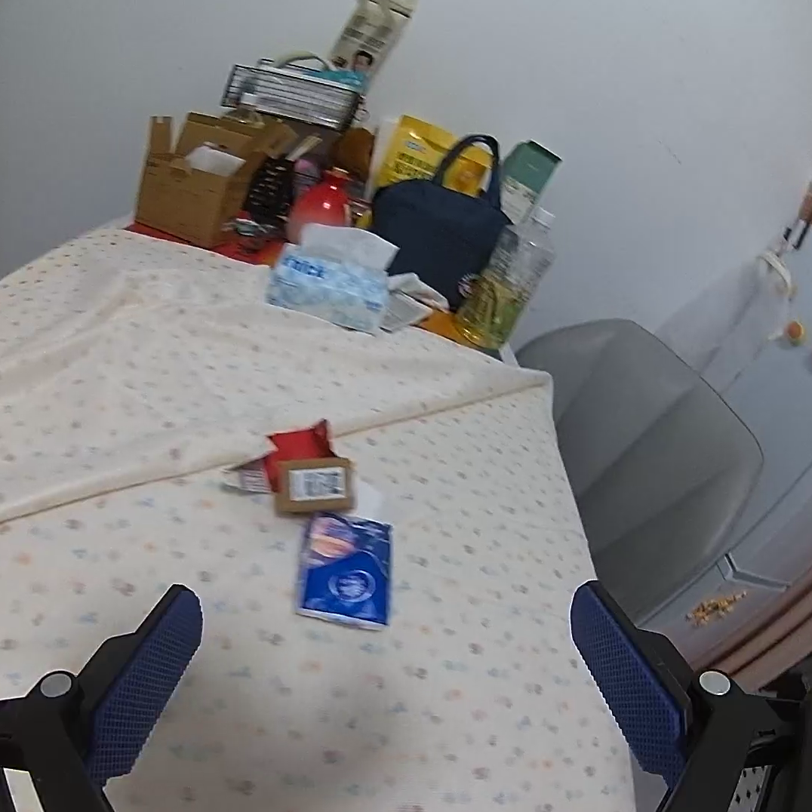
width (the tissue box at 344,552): 55 millimeters
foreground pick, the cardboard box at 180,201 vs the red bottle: The cardboard box
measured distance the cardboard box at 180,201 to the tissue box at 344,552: 567 millimeters
